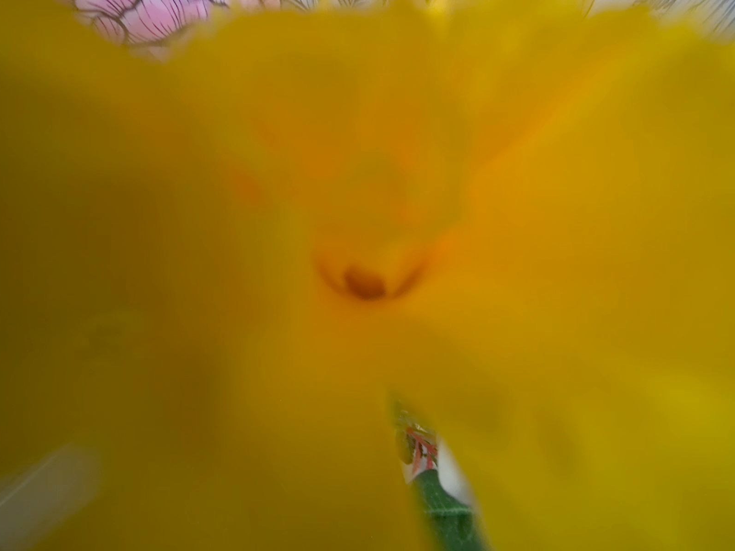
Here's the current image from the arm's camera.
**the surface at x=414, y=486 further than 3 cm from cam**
yes

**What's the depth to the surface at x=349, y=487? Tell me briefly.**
It's 7 cm away.

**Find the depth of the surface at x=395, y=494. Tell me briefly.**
Roughly 7 cm from the viewpoint.

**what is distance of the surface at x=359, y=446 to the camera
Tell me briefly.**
It's 7 cm away.

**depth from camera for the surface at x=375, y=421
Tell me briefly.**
Its depth is about 8 cm.

